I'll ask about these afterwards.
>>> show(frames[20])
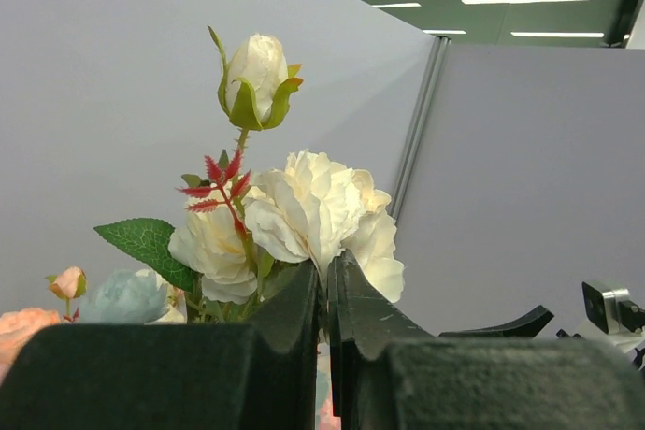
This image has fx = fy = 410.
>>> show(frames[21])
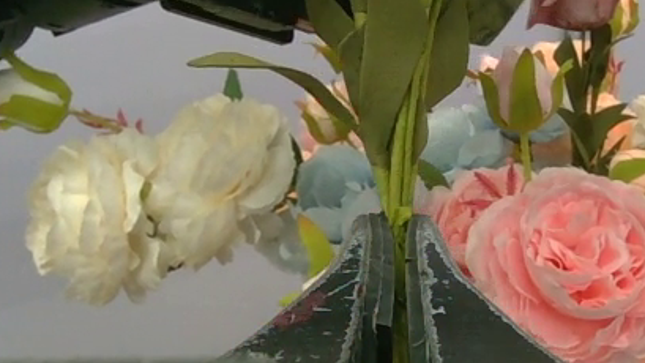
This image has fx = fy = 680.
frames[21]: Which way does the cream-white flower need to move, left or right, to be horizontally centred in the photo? Right
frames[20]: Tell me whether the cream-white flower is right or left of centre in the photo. Left
